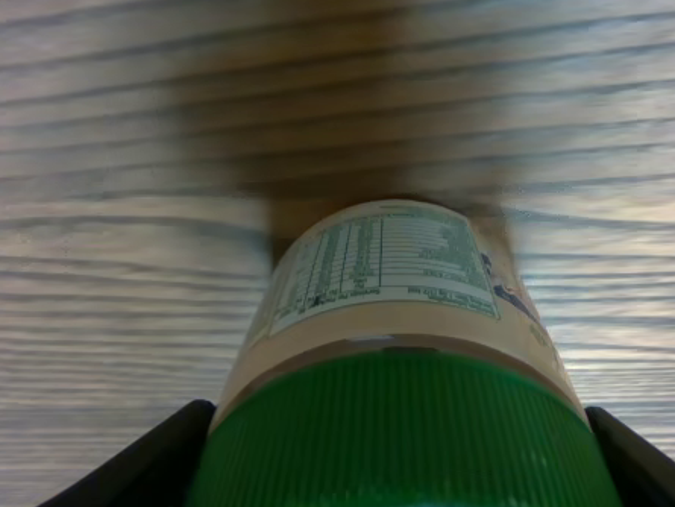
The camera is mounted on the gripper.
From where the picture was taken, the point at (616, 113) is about 4.1 in away.
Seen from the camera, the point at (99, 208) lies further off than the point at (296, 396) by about 2.6 in.
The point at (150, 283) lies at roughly 5.6 in from the camera.
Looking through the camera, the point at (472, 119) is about 4.3 in away.
